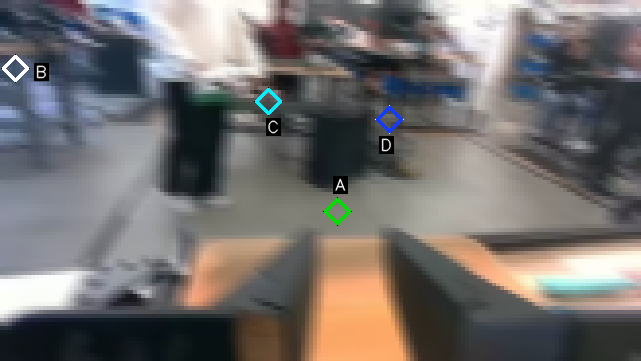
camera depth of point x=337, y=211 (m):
2.2
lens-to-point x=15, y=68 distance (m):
2.1
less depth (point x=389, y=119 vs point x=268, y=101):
point x=268, y=101
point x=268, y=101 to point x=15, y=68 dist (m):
1.7
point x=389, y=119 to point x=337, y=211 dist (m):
1.8
